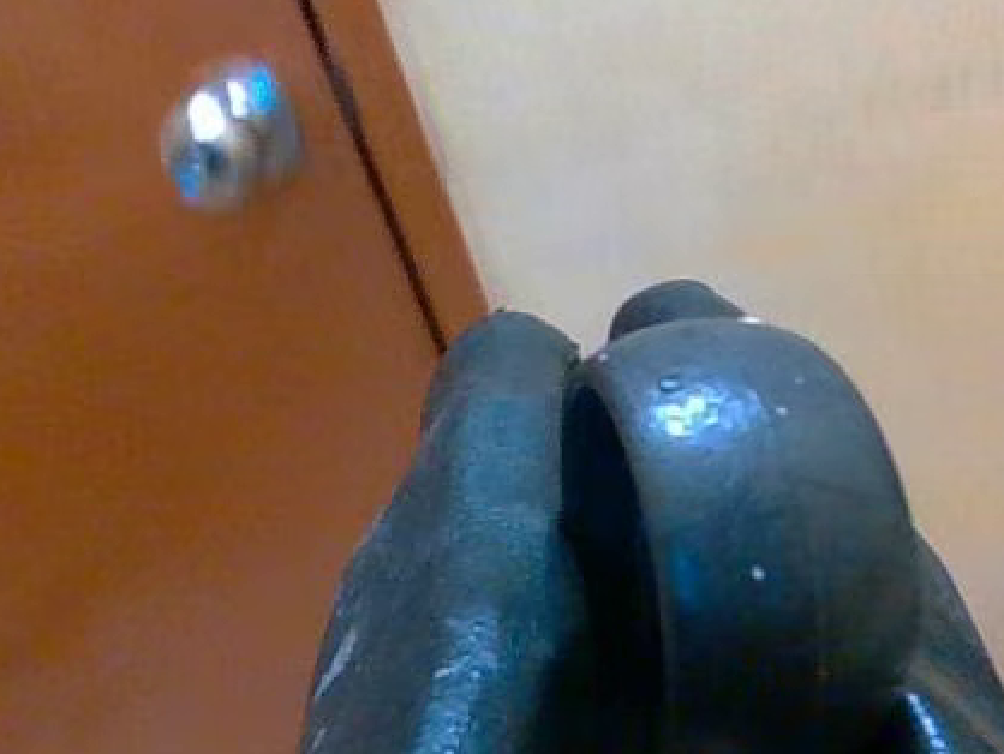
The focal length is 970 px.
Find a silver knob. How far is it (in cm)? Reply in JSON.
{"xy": [229, 133], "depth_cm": 55.7}
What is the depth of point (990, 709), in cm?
6.1
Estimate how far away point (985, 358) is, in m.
0.50
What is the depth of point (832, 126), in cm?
46.1
